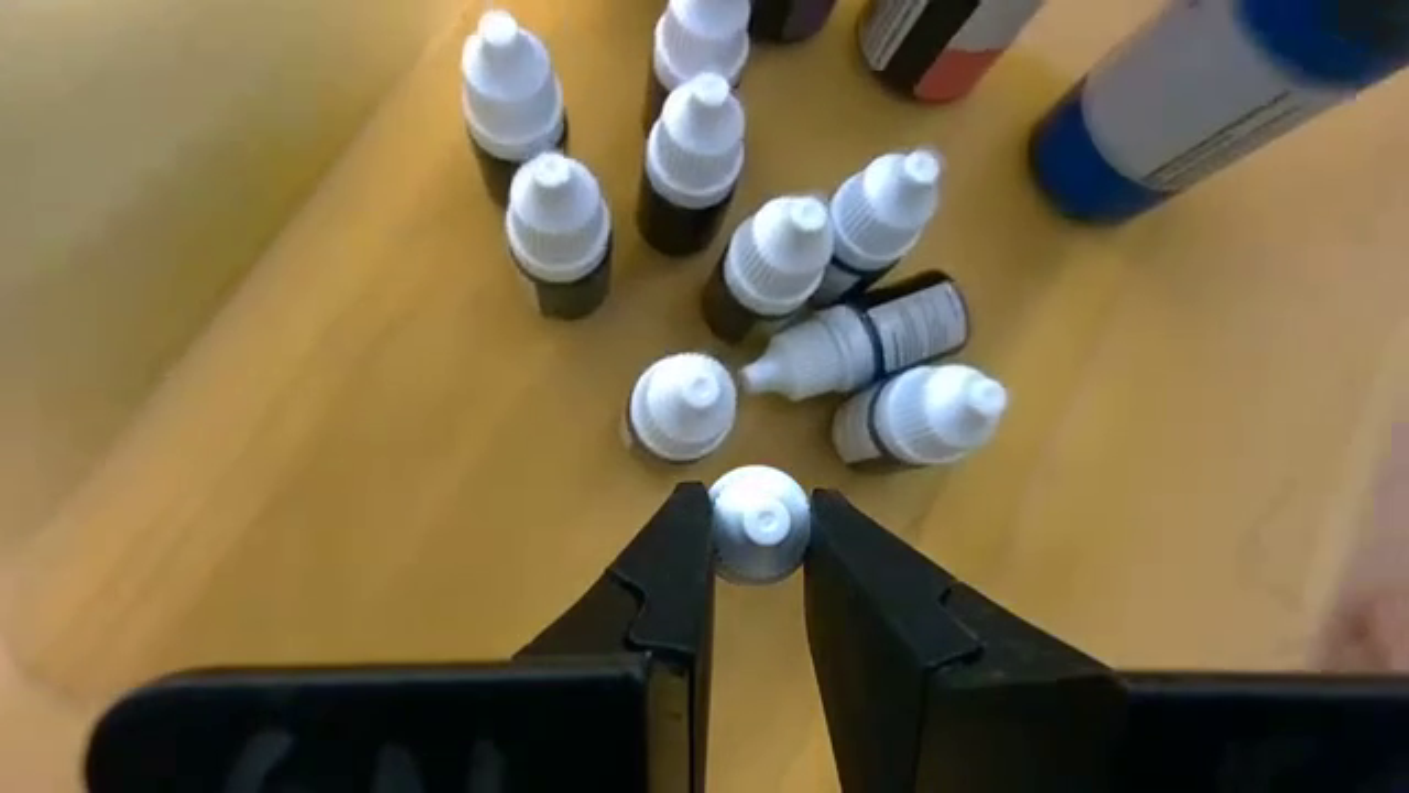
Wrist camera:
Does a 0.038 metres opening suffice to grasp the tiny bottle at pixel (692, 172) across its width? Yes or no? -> Yes
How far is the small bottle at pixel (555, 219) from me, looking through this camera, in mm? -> 114 millimetres
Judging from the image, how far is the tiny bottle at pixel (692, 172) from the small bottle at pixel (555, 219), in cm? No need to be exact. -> 3 centimetres
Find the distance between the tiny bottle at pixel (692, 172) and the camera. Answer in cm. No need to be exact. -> 13 centimetres
